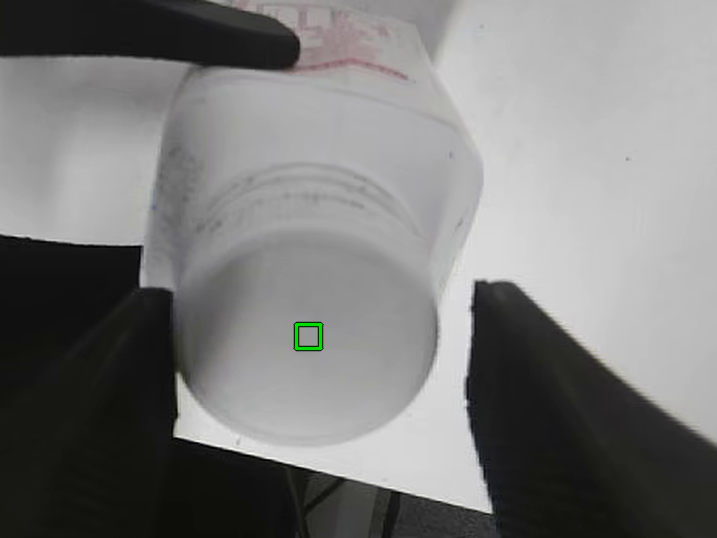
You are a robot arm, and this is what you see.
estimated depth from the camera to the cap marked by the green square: 107 mm.
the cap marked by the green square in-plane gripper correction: 3 mm to the left, then 9 mm up.
